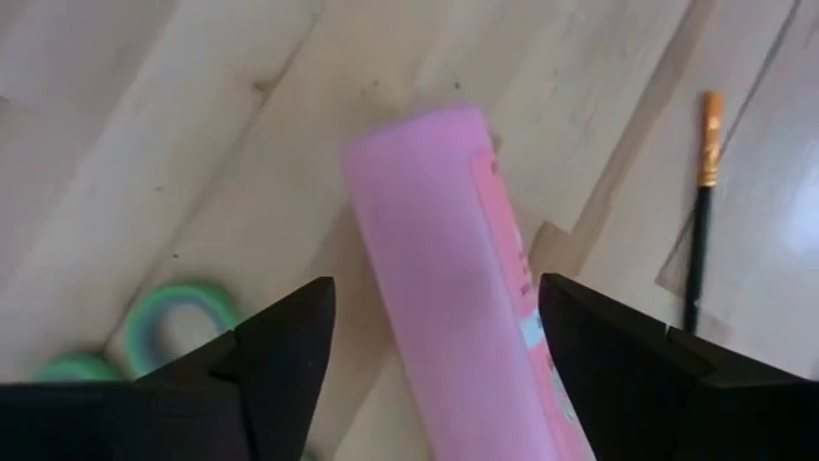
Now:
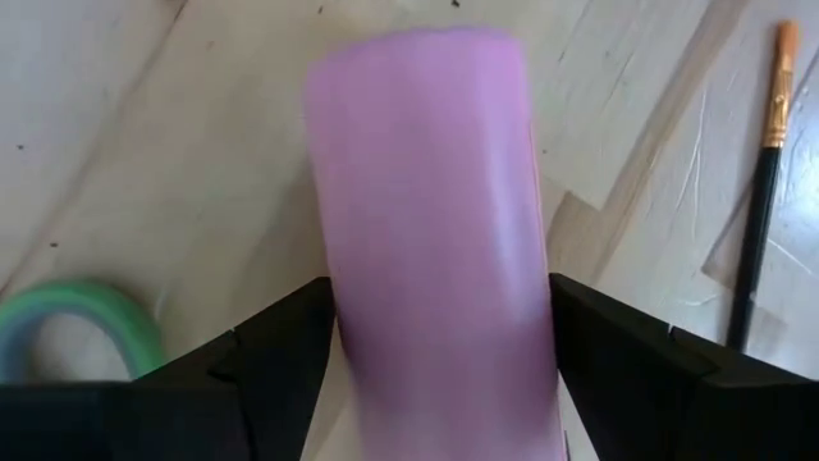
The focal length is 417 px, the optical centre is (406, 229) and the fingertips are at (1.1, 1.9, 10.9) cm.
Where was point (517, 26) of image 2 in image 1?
[503, 99]
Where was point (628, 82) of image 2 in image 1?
[591, 136]
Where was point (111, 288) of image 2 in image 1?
[216, 286]
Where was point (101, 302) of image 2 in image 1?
[209, 296]
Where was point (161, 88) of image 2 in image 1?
[252, 148]
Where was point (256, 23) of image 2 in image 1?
[319, 104]
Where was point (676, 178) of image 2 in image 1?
[631, 210]
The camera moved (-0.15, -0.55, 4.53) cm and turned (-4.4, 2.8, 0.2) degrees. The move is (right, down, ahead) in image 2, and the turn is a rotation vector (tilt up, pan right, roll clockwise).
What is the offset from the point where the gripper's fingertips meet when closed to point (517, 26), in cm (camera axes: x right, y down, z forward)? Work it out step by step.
Same point in image 1: (503, 99)
Lens distortion: small
Corrected for the turn = (503, 99) rotated by (4.4, -2.8, -0.2) degrees = (484, 64)
Parallax in y = 64 - 26 = 38 px
Pixels from centre = 64 - 229 = -165 px
Depth = (focal length * move down - pixels from centre * move ahead) / parallax = (417 * (-0.55) - (-165) * 4.53) / 38 = (-229.35 - (-747.45)) / 38 = 518.1 / 38 = 13.6 cm
Right of the camera = (x - centre x) * depth / focal length = (517 - 406) * 13.6 / 417 = 3.6 cm
Down from the camera = (y - centre y) * depth / focal length = (26 - 229) * 13.6 / 417 = -6.6 cm
Offset = (right, down, depth) - fingertips = (3.6, -6.6, 13.6) - (1.1, 1.9, 10.9) = (2.5, -8.5, 2.7) cm
Between the fingers? no
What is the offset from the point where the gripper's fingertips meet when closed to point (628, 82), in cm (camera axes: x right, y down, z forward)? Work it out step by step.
Same point in image 1: (591, 136)
Lens distortion: small
Corrected for the turn = (591, 136) rotated by (4.4, -2.8, -0.2) degrees = (570, 103)
Parallax in x = 570 - 628 = -58 px
Pixels from centre = 570 - 406 = 164 px
Depth = (focal length * move right - pixels from centre * move ahead) / parallax = (417 * (-0.15) - 164 * 4.53) / (-58) = (-62.55 - 742.92) / (-58) = -805.47 / (-58) = 13.9 cm
Right of the camera = (x - centre x) * depth / focal length = (628 - 406) * 13.9 / 417 = 7.4 cm
Down from the camera = (y - centre y) * depth / focal length = (82 - 229) * 13.9 / 417 = -4.9 cm
Offset = (right, down, depth) - fingertips = (7.4, -4.9, 13.9) - (1.1, 1.9, 10.9) = (6.3, -6.8, 3.0) cm
Between the fingers? no
